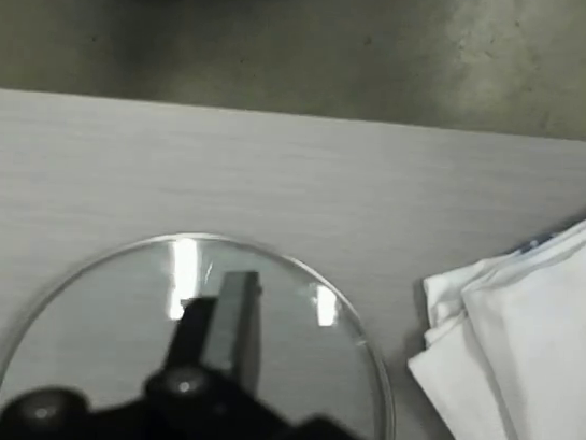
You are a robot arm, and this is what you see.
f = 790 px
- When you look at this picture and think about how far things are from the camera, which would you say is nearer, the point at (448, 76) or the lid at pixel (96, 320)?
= lid at pixel (96, 320)
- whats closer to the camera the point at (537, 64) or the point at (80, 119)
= point at (80, 119)
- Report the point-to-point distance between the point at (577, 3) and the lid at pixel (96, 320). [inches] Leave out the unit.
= 48.7
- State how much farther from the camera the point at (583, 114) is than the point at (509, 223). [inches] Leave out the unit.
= 38.0
